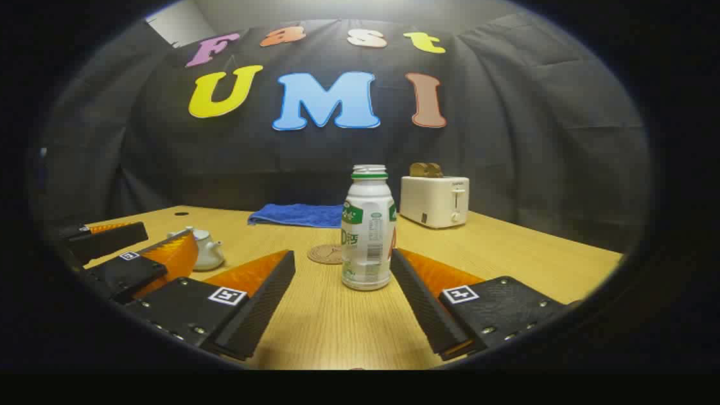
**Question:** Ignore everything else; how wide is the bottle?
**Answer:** 0.055 m

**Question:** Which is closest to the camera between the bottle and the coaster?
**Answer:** the bottle

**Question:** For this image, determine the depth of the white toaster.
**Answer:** 0.450 m

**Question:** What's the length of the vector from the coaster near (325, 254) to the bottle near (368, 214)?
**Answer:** 0.177 m

